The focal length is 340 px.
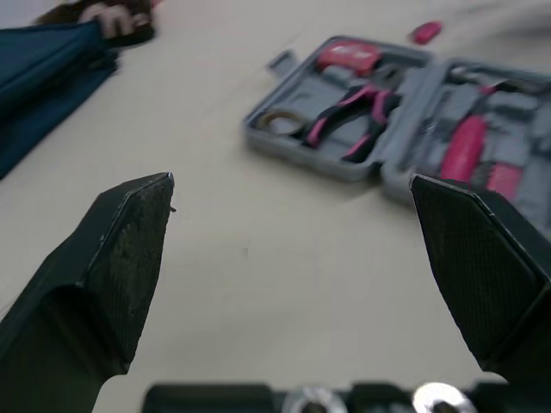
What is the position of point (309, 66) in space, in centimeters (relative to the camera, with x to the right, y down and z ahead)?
(3.8, -15.5, 37.5)

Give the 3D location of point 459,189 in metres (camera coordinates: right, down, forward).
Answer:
(0.041, -0.004, 0.075)

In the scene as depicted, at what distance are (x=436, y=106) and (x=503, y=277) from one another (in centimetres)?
29.4

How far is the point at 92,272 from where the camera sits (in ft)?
0.183

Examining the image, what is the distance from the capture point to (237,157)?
320 millimetres

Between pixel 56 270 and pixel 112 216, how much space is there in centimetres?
1.4

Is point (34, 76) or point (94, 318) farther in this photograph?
point (34, 76)

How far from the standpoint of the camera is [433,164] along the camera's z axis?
268mm

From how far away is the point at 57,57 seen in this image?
1.277 ft

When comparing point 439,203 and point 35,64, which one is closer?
point 439,203

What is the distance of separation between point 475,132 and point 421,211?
23.2cm

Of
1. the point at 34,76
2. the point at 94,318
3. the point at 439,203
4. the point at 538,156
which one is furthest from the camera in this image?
the point at 34,76

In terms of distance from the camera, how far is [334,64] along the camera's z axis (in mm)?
371

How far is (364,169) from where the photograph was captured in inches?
10.52

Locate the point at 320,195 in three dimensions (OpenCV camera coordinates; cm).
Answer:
(3.6, -0.8, 26.8)

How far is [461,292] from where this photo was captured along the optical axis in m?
0.073

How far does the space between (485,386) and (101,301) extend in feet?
0.210

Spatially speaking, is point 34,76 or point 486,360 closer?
point 486,360

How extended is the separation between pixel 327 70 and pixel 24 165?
341mm

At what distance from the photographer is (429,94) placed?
31.8cm

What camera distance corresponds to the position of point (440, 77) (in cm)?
33.0

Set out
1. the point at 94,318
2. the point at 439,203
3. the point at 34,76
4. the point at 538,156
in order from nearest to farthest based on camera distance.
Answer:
the point at 94,318
the point at 439,203
the point at 538,156
the point at 34,76
